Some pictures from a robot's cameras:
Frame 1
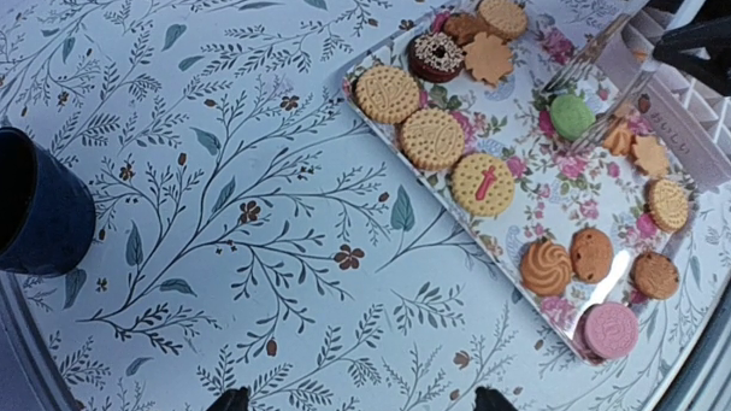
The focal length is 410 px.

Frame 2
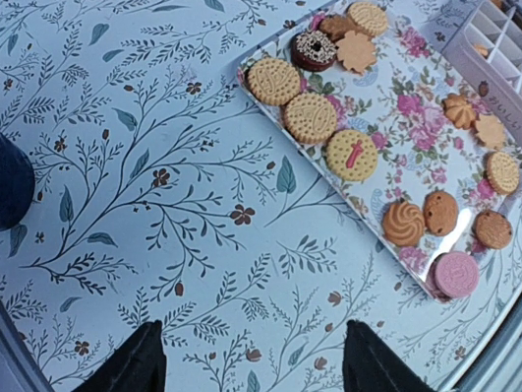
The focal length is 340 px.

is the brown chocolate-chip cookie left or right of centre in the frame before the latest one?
right

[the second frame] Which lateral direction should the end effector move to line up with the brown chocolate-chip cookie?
right

